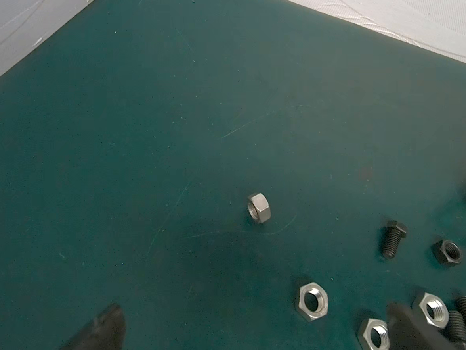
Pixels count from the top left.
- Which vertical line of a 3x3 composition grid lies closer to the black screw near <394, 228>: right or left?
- right
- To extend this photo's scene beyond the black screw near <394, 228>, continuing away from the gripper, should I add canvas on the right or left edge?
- right
